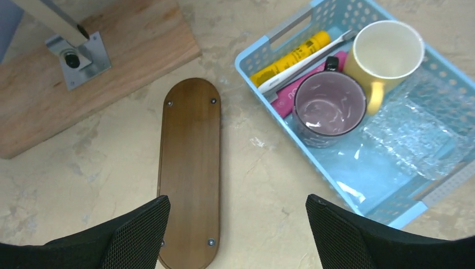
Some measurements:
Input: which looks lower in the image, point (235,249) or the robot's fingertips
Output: point (235,249)
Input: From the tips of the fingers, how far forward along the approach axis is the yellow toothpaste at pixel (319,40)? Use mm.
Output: 312 millimeters
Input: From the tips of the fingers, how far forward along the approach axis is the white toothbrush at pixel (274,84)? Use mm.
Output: 262 millimeters
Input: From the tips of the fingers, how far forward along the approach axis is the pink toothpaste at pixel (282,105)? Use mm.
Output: 243 millimeters
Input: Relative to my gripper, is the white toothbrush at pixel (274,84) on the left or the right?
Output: right
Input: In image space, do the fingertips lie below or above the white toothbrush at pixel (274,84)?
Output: below
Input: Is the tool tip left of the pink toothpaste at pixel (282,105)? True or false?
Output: true
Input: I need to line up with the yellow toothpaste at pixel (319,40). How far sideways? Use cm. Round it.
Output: right 13 centimeters
